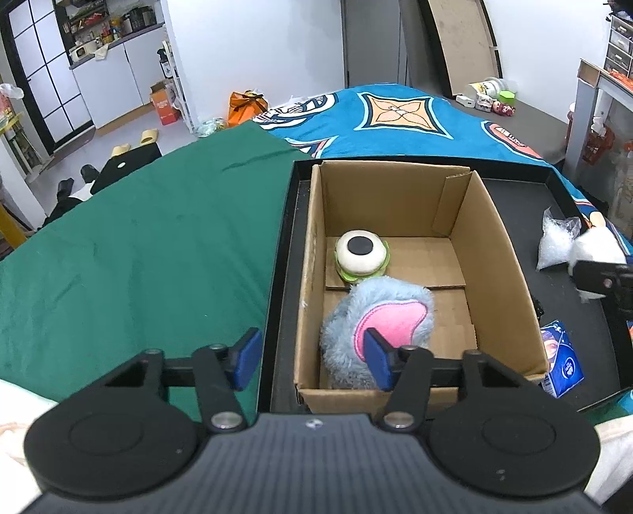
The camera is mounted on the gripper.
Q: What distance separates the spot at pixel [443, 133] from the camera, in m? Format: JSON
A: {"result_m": 0.484}
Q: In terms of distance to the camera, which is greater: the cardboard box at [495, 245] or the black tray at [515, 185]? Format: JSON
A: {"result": "black tray"}
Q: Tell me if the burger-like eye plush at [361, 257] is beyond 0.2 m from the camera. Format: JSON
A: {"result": true}
